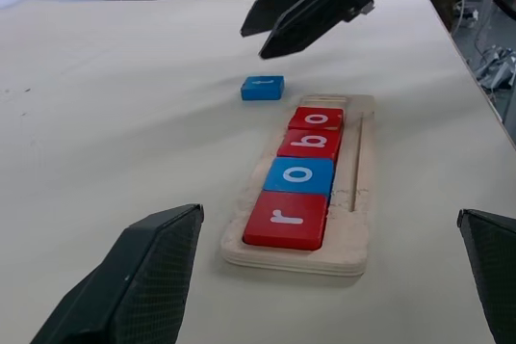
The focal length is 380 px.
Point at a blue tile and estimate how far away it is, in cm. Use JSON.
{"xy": [291, 174], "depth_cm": 17.3}
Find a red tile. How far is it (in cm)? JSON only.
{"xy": [284, 219], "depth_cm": 14.8}
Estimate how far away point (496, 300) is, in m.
0.083
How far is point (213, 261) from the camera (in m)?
0.149
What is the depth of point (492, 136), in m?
0.224
